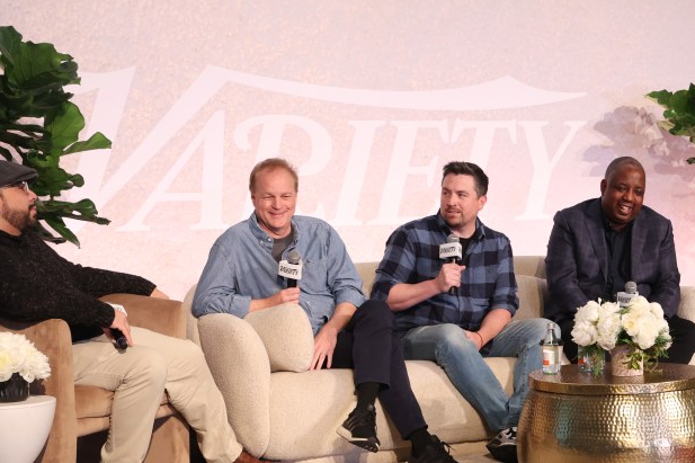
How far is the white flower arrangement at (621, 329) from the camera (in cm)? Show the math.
Edges: (570, 334), (670, 335)
Real size ≈ 32.1 cm
Size in the image = √((670 - 570)² + (335 - 334)²) = 100 px
Focal length ≈ 1220 px
Distance = focal length · real size / size in the image = 1220 · 32.1 / 100 = 391.6 cm
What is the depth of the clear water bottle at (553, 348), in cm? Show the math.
Edges: (551, 321), (551, 374)
Real size ≈ 18.0 cm
Size in the image = 374 - 321 = 53 px
Distance = focal length · real size / size in the image = 1220 · 18.0 / 53 = 414.3 cm
